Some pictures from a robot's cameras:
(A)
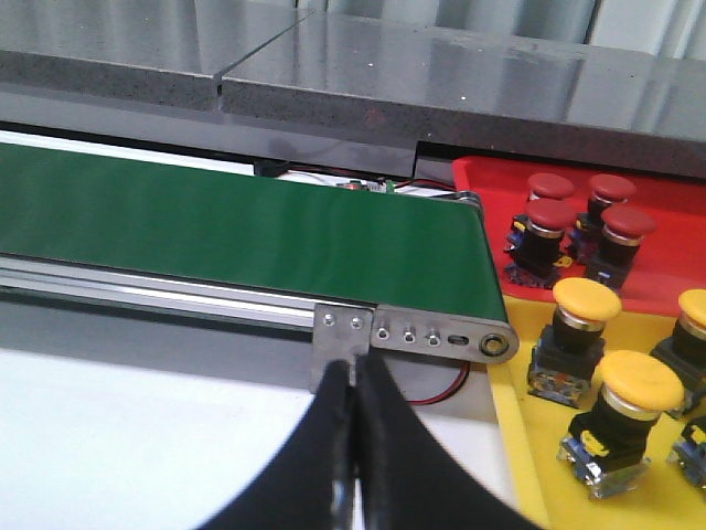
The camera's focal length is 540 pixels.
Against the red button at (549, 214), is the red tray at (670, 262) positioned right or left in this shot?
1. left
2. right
2
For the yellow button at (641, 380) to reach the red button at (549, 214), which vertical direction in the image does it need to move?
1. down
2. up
2
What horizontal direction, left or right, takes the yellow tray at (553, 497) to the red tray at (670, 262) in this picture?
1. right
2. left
1
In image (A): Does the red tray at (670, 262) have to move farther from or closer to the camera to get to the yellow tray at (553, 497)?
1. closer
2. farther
1
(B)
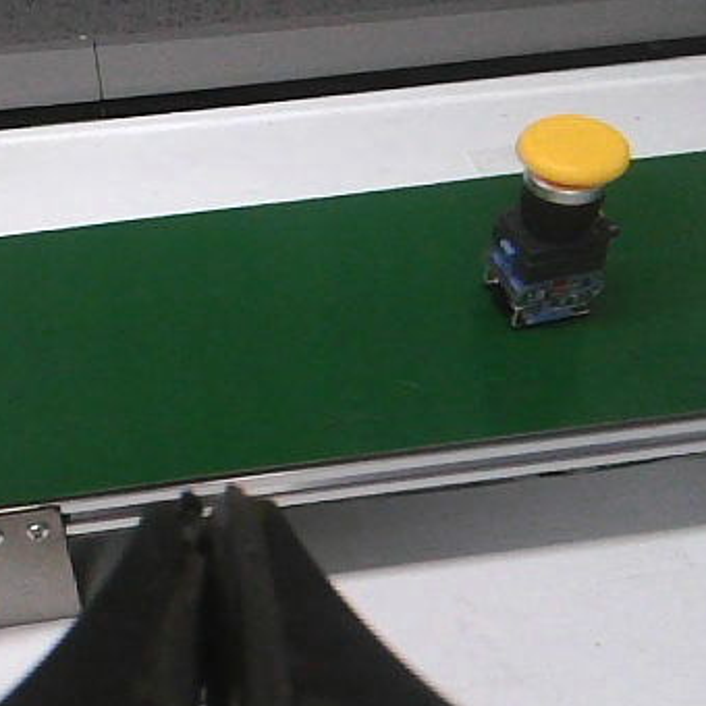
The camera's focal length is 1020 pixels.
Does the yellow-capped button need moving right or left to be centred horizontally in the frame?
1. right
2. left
2
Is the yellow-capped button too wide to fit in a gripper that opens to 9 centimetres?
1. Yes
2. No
2
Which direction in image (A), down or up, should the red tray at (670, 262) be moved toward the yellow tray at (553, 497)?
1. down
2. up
1
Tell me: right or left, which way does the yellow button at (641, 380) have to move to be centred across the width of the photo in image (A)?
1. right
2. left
2
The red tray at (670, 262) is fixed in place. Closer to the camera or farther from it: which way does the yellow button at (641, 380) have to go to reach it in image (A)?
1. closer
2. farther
2
